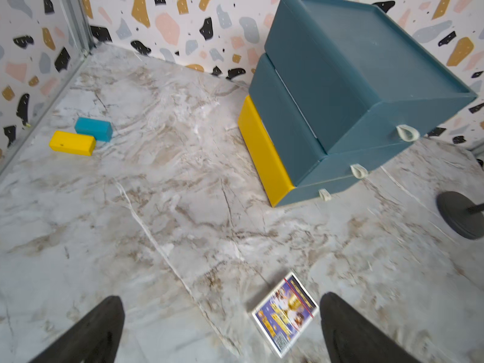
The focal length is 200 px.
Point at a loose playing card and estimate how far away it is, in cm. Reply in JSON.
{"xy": [284, 312], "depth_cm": 28.1}
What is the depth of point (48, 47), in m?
0.414
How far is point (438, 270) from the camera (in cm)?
39.5
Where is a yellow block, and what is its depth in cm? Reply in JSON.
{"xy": [72, 143], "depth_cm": 33.0}
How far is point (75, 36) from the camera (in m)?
0.473
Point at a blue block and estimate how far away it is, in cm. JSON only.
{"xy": [93, 129], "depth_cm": 33.9}
